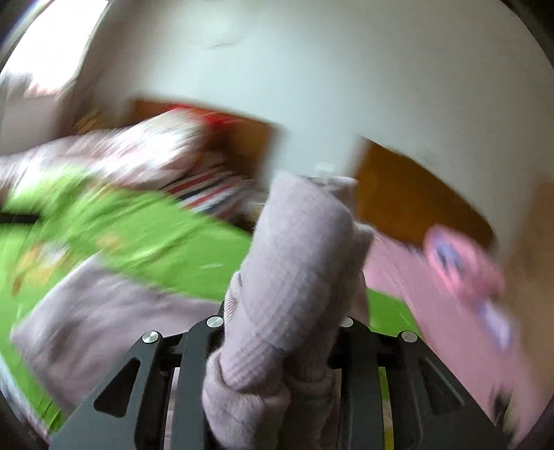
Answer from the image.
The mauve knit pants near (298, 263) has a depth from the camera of 5 cm.
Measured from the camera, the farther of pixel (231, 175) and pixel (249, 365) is pixel (231, 175).
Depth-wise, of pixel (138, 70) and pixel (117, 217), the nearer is pixel (117, 217).
